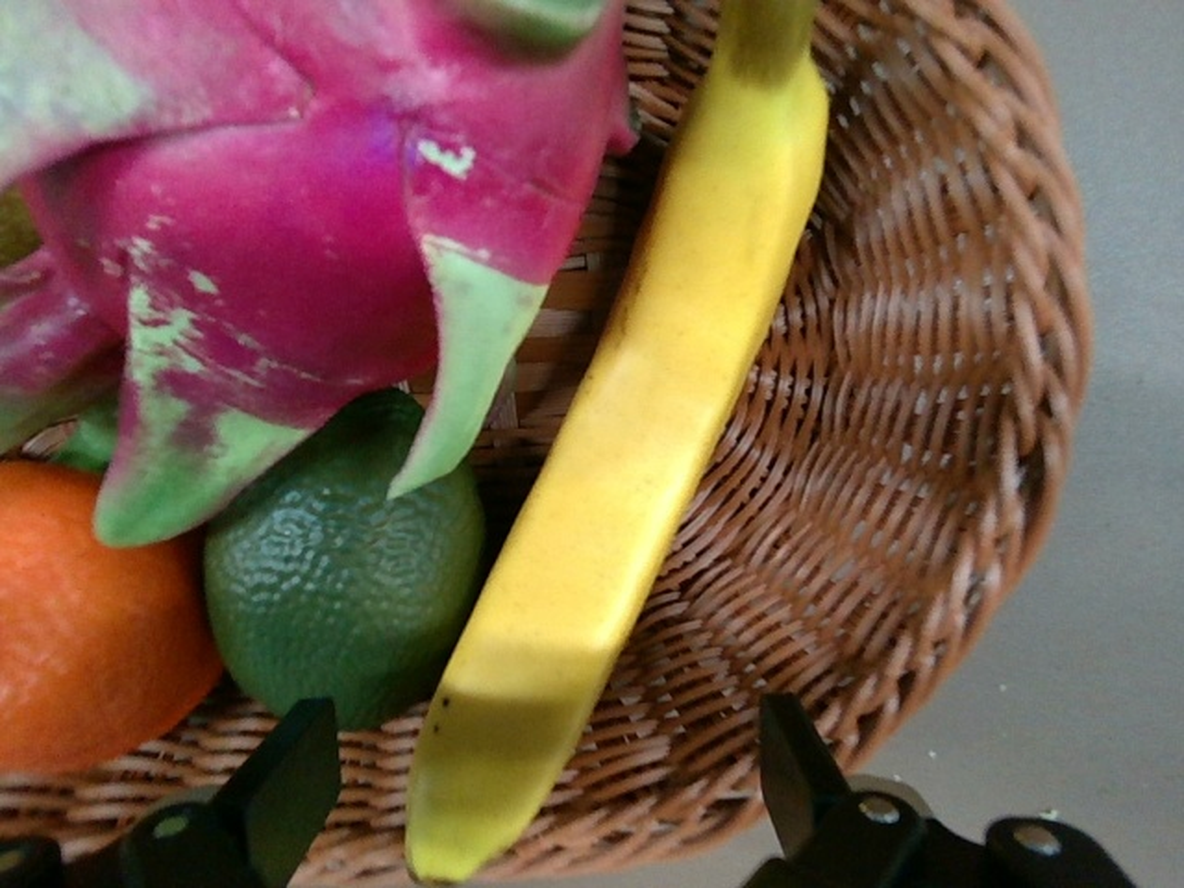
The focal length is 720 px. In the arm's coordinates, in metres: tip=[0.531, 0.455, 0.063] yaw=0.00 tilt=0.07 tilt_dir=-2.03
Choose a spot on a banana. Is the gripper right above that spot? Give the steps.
Banana: pixel (578, 565)
Where the gripper would land: (549, 707)
Offset right in the image ≈ 0.008 m
Offset up in the image ≈ 0.036 m
Image right, in the arm's axes = (cos(yaw), sin(yaw)) = (cos(0.00), sin(0.00)) = (1.000, 0.000)
Image up, in the arm's axes = (-sin(yaw), cos(yaw)) = (0.000, 1.000)
Move = offset right · image right + offset up · image up = 0.008 · (1.000, 0.000) + 0.036 · (0.000, 1.000) = (0.008, 0.036) m
New position = tip + move = (0.531, 0.455) + (0.008, 0.036) = (0.539, 0.491) m
Length of the move = √(0.008² + 0.036²) = 0.037 m
Lined up (within 0.02 m)? 0.037 ≥ 0.02, so no
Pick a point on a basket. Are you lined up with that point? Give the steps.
Basket: pixel (870, 513)
Where the gripper would land: (549, 707)
Offset right in the image ≈ 0.077 m
Offset up in the image ≈ 0.040 m
Image right, in the arm's axes = (cos(yaw), sin(yaw)) = (cos(0.00), sin(0.00)) = (1.000, 0.000)
Image up, in the arm's axes = (-sin(yaw), cos(yaw)) = (0.000, 1.000)
Move = offset right · image right + offset up · image up = 0.077 · (1.000, 0.000) + 0.040 · (0.000, 1.000) = (0.077, 0.040) m
New position = tip + move = (0.531, 0.455) + (0.077, 0.040) = (0.608, 0.495) m
Length of the move = √(0.077² + 0.040²) = 0.087 m
Lined up (within 0.02 m)? 0.087 ≥ 0.02, so no
